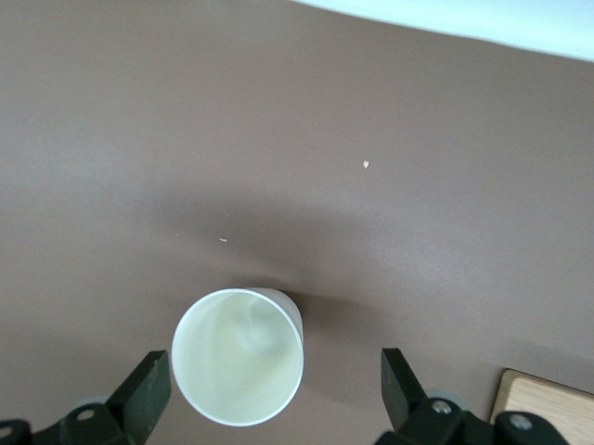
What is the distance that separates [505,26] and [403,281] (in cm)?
20.7

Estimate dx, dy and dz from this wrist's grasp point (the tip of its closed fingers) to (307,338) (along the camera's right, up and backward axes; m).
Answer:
(0.017, -0.028, -0.110)

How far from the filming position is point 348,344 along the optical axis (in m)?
0.270

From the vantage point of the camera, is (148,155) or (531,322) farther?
(148,155)

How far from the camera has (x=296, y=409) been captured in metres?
0.273

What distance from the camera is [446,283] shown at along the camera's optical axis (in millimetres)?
263

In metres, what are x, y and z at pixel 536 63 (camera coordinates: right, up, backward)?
(0.176, 0.119, -0.263)

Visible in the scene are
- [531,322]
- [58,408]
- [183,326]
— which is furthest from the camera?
[58,408]

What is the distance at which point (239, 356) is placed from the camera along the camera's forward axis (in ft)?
0.856

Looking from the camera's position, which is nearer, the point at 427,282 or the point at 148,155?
the point at 427,282

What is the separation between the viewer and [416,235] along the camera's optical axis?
0.267 metres

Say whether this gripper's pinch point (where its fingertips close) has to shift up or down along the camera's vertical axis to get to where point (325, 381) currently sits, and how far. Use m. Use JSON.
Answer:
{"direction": "down", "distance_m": 0.060}

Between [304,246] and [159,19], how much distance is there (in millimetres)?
230

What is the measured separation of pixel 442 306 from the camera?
26.2 centimetres

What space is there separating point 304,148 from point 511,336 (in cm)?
20.5

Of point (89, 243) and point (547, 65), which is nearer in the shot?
point (547, 65)

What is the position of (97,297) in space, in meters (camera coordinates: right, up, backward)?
(-0.168, -0.061, -0.297)

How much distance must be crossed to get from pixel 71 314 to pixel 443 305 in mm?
299

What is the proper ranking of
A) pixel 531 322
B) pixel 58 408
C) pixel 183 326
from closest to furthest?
pixel 183 326, pixel 531 322, pixel 58 408

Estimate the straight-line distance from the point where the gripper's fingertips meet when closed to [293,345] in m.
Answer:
0.115

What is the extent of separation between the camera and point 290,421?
273 mm

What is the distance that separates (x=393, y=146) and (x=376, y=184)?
32 mm

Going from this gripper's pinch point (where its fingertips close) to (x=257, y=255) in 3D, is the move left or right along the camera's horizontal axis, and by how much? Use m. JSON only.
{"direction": "left", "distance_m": 0.022}

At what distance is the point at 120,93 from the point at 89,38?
0.194ft

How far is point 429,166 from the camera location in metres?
0.269

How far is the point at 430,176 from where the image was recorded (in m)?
0.268

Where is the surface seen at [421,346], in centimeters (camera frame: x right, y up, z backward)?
(9.0, -9.0, -26.3)
